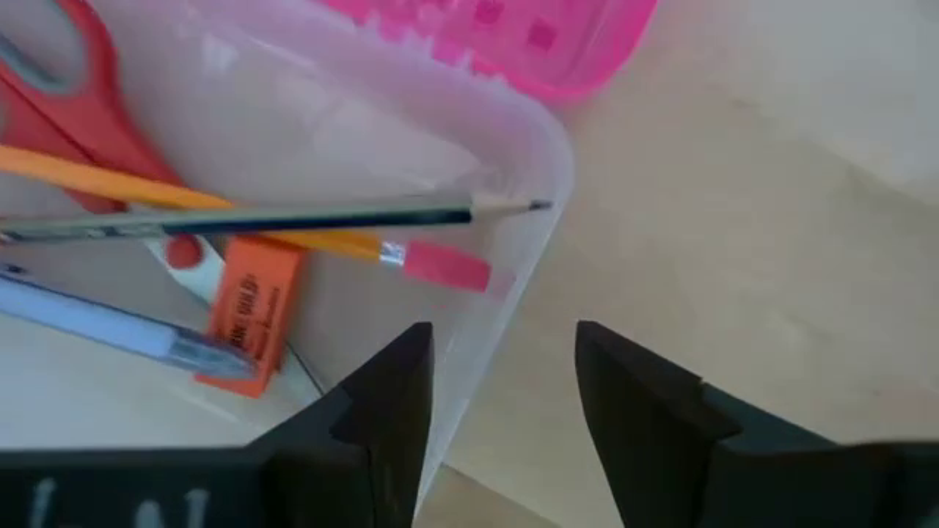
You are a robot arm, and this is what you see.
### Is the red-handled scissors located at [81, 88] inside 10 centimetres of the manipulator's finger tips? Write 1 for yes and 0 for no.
0

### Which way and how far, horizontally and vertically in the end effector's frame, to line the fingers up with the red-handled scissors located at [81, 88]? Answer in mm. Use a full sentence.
Aligning the claw with the red-handled scissors located at [81, 88] in gripper coordinates takes 121 millimetres to the left and 56 millimetres up.

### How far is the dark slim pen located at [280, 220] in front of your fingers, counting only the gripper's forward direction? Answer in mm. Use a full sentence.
Projected onto the approach axis, the distance from the fingertips to the dark slim pen located at [280, 220] comes to 32 millimetres.

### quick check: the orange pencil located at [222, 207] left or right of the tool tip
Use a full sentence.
The orange pencil located at [222, 207] is positioned to the gripper's left.

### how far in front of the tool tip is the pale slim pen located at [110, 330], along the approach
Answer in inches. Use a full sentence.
Looking down the gripper's axis, the fingertips are behind the pale slim pen located at [110, 330] by 0.7 inches.

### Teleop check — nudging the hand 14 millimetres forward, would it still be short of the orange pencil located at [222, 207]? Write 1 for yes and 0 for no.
1

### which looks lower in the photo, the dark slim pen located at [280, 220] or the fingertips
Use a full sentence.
The fingertips are lower in the photo.

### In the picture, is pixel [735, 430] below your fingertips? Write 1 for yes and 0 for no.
1.

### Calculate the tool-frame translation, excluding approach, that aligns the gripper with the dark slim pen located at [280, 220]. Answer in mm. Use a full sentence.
To center the dark slim pen located at [280, 220] on the tool axis, the gripper moves 62 millimetres to the left and 21 millimetres up.

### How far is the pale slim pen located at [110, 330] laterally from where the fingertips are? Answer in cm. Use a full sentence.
The horizontal offset in the image from the tool tip to the pale slim pen located at [110, 330] is 10.7 centimetres to the left.

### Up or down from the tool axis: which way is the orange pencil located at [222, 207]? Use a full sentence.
To aim directly at the orange pencil located at [222, 207], the end effector must shift, in its own frame, up.

